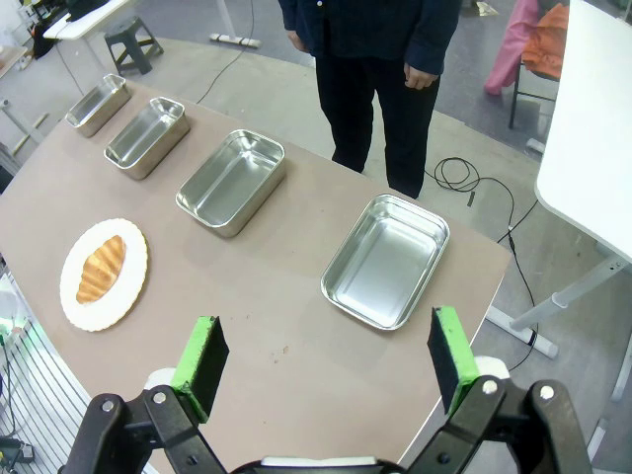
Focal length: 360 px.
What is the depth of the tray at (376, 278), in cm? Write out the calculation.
Physical size ≈ 13.1 cm
Opposite edges: (346, 238), (426, 283)
Size in pixels = √((426 − 346)² + (283 − 238)²) = 92 px
Distance = focal length × physical size / size in pixels = 360 × 13.1 / 92 = 51.3 cm
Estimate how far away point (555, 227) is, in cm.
139.7
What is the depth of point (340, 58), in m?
0.976
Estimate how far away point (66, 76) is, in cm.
276.2
